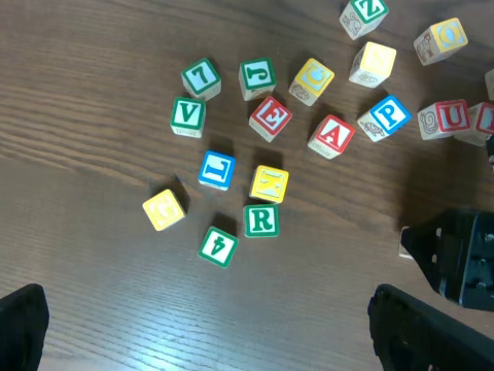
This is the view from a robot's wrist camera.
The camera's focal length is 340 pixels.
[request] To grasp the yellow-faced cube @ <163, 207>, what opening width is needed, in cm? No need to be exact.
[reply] ~3 centimeters.
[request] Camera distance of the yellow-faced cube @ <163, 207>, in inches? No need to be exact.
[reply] ~13 inches.
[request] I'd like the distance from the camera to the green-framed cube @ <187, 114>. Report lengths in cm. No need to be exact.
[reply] ~33 centimeters.
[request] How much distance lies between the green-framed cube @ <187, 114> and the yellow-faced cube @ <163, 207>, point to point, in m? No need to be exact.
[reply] ~0.09 meters.
